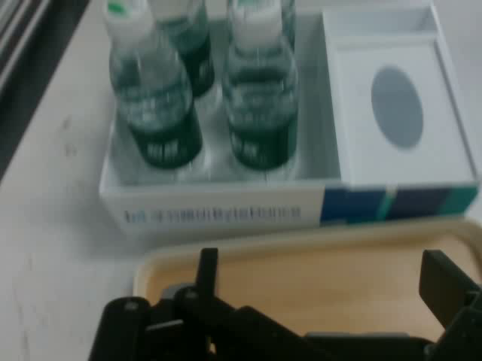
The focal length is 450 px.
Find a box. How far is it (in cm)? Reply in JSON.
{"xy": [385, 143], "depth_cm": 37.3}
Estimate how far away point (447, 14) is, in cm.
53.9
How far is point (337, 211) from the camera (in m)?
0.388
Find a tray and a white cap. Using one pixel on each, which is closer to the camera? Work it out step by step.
Tray: at (349, 280), depth ≈ 38.8 cm
White cap: at (257, 19), depth ≈ 28.6 cm
Compare the depths: 28.6 < 38.8
Answer: white cap
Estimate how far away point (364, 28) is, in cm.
45.3
